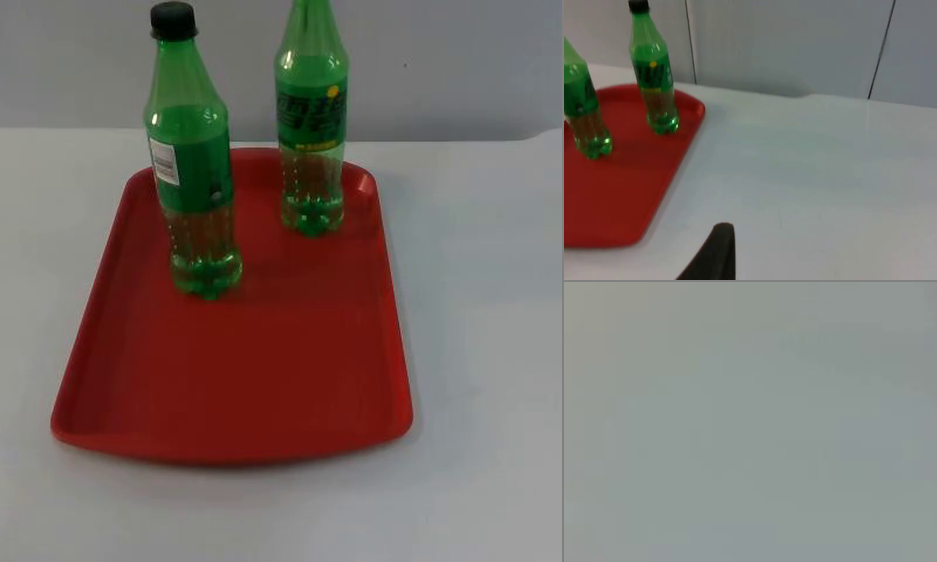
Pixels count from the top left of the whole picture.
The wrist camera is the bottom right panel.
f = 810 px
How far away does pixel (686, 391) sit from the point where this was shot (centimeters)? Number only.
57.1
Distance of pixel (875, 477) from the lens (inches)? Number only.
20.3
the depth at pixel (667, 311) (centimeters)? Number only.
63.6
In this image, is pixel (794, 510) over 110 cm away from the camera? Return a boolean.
False
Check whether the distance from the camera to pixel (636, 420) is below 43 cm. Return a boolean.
False
